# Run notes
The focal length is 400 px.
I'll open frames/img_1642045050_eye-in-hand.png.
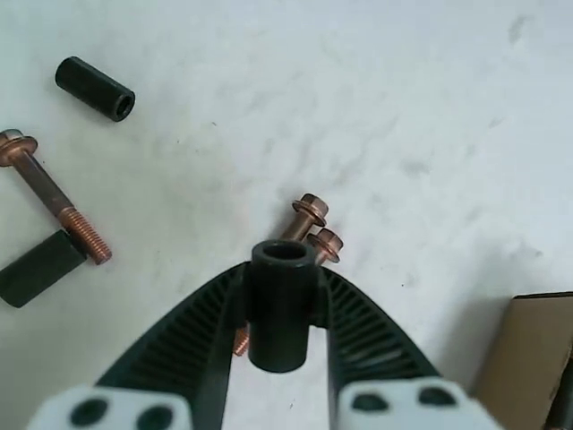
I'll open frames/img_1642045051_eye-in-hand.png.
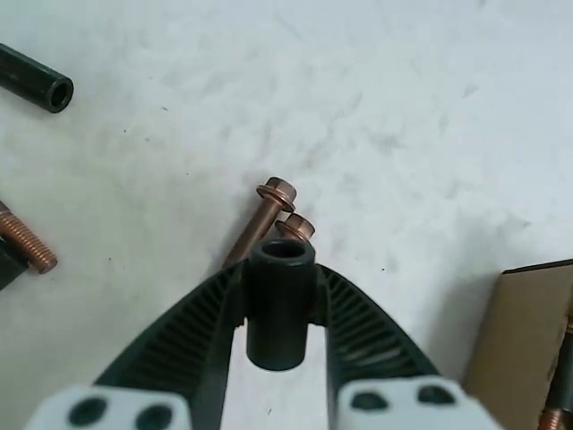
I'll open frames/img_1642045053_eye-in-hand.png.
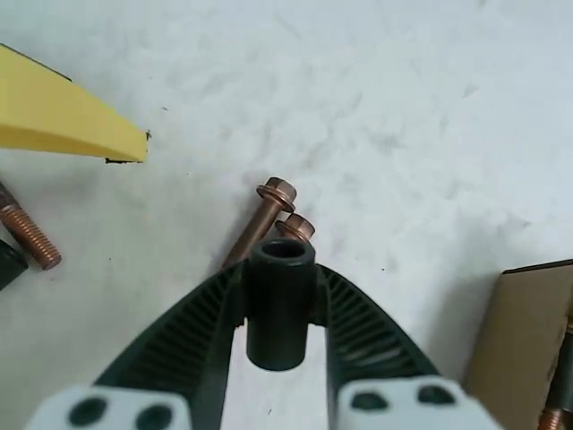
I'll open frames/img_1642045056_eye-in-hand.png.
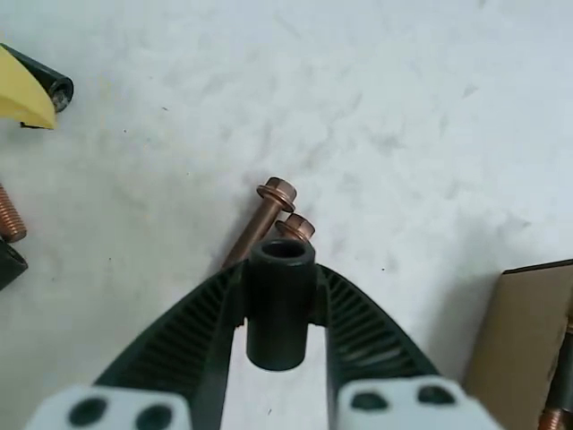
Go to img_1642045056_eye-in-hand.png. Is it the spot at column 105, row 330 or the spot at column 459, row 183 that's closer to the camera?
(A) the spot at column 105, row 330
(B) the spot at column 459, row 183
(A)
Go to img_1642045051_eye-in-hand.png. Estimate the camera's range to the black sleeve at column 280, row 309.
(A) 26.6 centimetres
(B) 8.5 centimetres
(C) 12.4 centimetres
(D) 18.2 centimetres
(C)
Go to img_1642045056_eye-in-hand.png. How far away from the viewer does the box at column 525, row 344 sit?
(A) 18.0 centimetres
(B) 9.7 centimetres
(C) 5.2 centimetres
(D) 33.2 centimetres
(A)
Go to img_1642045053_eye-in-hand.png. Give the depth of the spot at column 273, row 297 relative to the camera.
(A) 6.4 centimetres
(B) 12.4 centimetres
(B)
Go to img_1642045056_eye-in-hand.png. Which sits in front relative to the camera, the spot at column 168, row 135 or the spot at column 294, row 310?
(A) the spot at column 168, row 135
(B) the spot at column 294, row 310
(B)
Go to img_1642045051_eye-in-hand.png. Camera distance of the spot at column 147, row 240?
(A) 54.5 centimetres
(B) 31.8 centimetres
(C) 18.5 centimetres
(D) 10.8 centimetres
(C)
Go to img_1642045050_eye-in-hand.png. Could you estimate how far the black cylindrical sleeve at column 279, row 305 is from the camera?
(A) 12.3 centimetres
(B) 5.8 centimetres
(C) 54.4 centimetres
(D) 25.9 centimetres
(A)
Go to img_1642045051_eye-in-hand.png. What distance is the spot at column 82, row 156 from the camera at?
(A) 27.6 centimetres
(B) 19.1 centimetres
(B)
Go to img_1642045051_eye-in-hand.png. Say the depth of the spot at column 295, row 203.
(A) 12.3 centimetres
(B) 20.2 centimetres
(B)
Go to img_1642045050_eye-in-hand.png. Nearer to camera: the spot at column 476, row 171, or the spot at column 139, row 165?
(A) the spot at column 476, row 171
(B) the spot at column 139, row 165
(B)
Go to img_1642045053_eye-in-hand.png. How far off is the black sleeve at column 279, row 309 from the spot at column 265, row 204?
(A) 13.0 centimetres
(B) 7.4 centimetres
(B)
